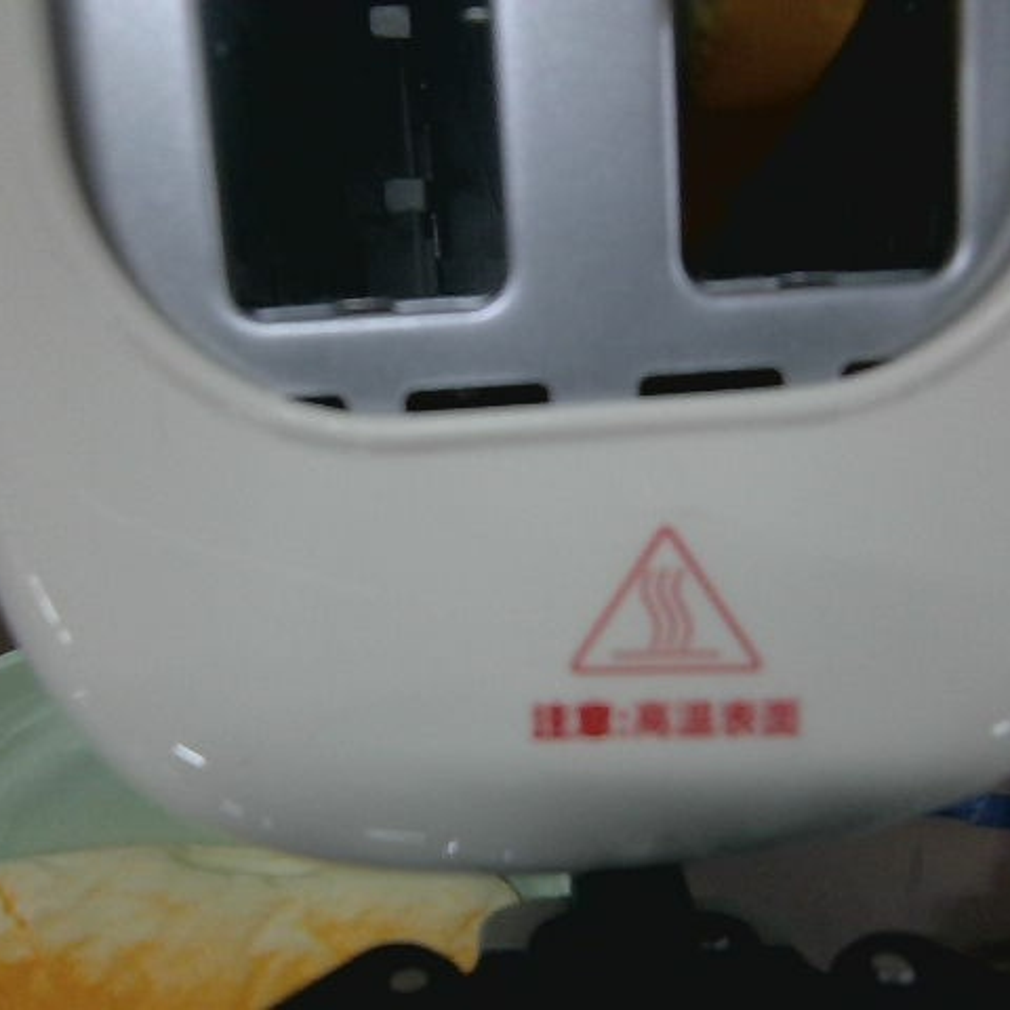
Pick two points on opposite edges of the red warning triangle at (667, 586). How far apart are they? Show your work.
True size ≈ 1.4 cm
Opposite edges: (667, 527), (667, 674)
Size in pixels = 674 - 527 = 147 px
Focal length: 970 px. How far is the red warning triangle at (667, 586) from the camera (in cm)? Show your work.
Depth = focal length · true size / size in pixels = 970 · 1.4 / 147 = 9.2 cm
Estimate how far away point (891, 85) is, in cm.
9.5
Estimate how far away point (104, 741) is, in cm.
9.5
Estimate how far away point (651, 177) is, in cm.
9.0
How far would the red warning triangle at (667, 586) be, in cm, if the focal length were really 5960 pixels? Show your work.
Depth = focal length · true size / size in pixels = 5960 · 1.4 / 147 = 56.8 cm
